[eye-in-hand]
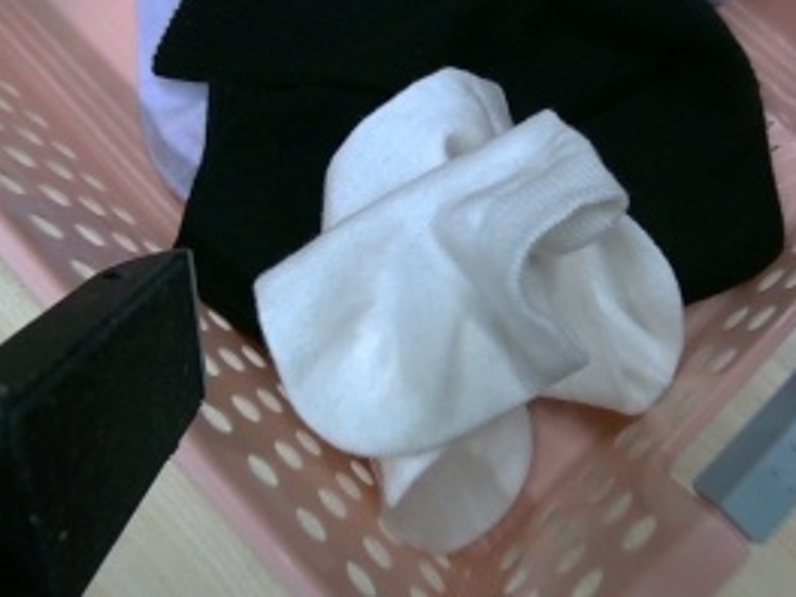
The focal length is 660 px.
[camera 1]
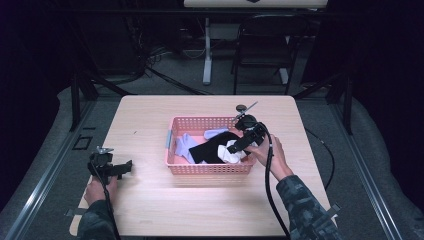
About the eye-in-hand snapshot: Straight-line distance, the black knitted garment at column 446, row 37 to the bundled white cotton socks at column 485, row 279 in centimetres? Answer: about 8.1 centimetres
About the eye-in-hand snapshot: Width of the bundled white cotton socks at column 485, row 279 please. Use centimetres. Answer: about 8.5 centimetres
